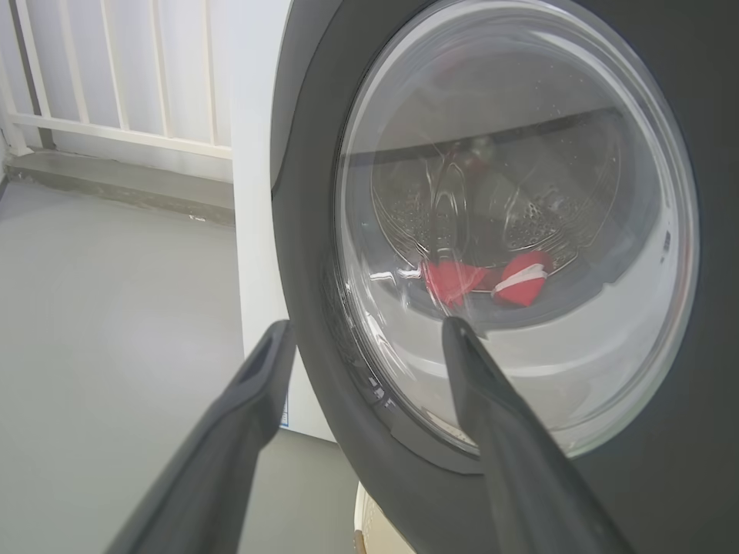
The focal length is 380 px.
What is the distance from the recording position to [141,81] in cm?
107.6

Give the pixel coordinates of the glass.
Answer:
[515, 193]

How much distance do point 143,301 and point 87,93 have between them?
0.745 metres

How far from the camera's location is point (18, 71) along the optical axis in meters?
1.113

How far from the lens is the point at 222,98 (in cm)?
105.6

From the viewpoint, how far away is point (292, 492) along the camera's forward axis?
56.9 centimetres

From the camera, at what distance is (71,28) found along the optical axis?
40.18 inches

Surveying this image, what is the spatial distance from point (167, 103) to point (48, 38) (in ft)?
1.354

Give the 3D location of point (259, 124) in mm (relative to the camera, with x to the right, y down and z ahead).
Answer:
(-114, -157, 380)

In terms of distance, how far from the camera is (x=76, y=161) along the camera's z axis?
4.232ft

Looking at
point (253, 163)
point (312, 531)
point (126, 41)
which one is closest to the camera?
point (253, 163)

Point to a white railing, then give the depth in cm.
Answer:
(115,78), 107.8 cm

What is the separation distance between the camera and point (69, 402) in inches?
25.89

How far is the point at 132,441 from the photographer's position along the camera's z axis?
609mm

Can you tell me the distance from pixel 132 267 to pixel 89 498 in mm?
665

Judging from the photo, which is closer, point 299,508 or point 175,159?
point 299,508

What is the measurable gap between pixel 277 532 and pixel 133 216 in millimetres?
1180

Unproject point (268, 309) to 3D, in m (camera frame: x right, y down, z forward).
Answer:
(-0.137, 0.046, 0.510)

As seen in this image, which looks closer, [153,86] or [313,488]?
[313,488]
